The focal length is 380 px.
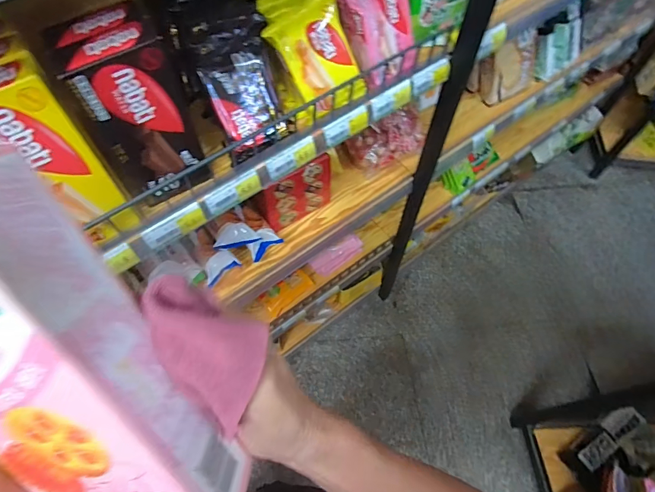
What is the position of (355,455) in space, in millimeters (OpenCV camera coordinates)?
(17, 135, 247)

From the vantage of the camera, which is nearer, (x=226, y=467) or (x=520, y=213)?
(x=226, y=467)

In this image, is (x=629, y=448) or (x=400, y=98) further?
(x=629, y=448)

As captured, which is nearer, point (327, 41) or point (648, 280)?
point (327, 41)

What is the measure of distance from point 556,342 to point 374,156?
1029mm

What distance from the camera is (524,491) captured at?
115.0 cm

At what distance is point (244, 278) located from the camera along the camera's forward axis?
29.27 inches

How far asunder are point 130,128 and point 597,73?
5.609ft

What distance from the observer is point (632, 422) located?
1096 millimetres

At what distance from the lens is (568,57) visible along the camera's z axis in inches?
41.19

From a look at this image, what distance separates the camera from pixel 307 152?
53.7 cm

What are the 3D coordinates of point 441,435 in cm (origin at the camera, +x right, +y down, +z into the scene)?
(35.8, 60.1, 123.5)

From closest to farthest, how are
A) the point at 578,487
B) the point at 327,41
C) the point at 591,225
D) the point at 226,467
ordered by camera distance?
the point at 226,467 → the point at 327,41 → the point at 578,487 → the point at 591,225

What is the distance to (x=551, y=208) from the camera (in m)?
1.68

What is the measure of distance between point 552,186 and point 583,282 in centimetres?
47.1

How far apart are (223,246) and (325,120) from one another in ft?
0.99

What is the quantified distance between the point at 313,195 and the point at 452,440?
0.94m

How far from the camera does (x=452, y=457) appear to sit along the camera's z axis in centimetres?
120.3

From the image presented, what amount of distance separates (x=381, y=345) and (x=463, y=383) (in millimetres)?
294

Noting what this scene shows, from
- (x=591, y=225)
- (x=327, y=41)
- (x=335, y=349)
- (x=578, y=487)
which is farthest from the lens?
(x=591, y=225)

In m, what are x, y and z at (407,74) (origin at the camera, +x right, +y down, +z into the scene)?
(0.120, -0.264, 0.586)

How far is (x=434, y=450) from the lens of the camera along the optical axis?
121.4 centimetres

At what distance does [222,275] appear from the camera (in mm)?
719
